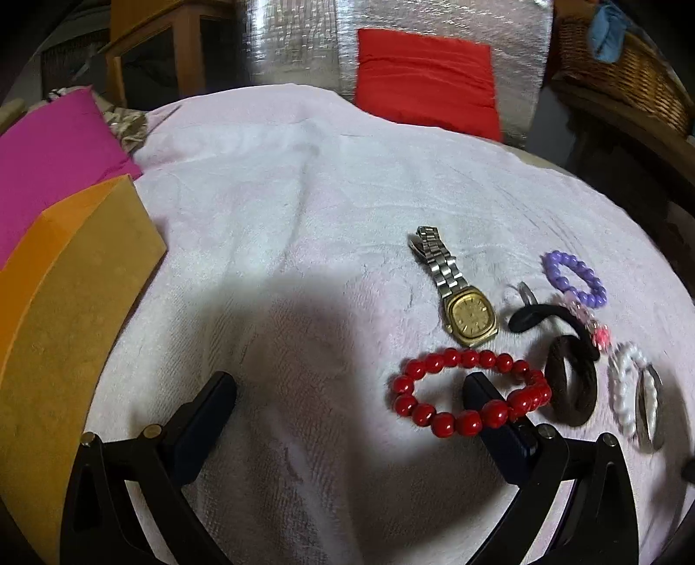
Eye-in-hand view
### Compute the norm of the vector from point (x=192, y=489) to the red cushion located at (x=426, y=78). Answer in cm.
Just about 80.3 cm.

### Determine whether the white towel located at (x=282, y=244) is positioned farther from the camera than the red cushion located at (x=426, y=78). Write 1 for yes and 0 for no.
0

### How far away does the gold-faced watch located at (x=467, y=313) sit from the point where this was shot in cm?
Close to 12.0 cm.

### Who is nearer to the camera, point (x=437, y=304) or point (x=311, y=456)?
Point (x=311, y=456) is the nearer one.

### camera distance: point (x=489, y=283) less than point (x=192, y=489)? Write 1 for yes and 0 for no.
0

### For point (x=143, y=396) and point (x=337, y=119), whose distance to the camera is larger?
Point (x=337, y=119), by depth.

